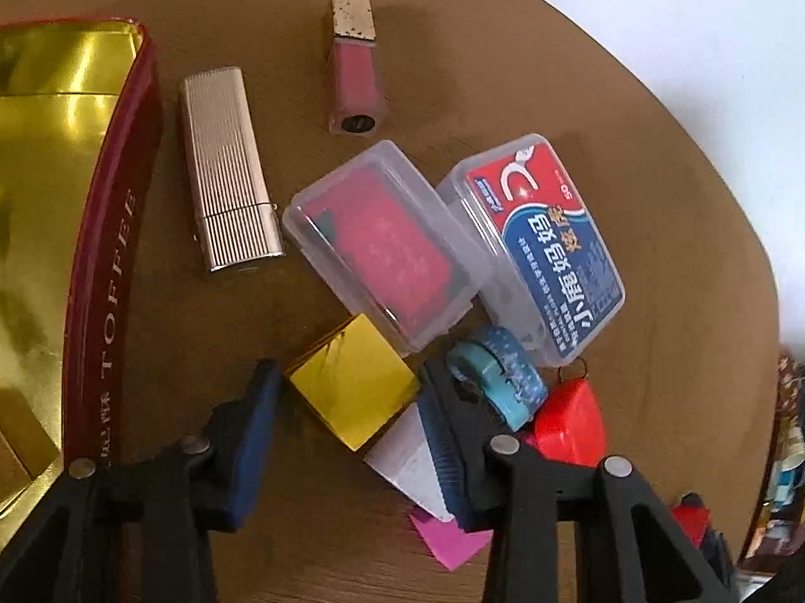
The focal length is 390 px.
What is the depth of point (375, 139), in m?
0.165
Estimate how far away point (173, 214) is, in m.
0.135
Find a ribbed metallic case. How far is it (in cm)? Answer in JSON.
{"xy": [228, 181], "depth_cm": 12.4}
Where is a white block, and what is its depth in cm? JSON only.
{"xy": [407, 452], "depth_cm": 11.3}
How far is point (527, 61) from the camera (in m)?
0.212
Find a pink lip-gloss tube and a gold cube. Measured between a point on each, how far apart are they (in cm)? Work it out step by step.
Pink lip-gloss tube: at (354, 79), depth: about 14.9 cm
Gold cube: at (353, 390), depth: about 10.7 cm
Offset in the image plane: about 11.1 cm
Depth offset = 14.9 - 10.7 = 4.2 cm
Total distance = sqrt(offset in the image plane^2 + depth offset^2) = sqrt(11.1^2 + 4.2^2) = 11.9 cm
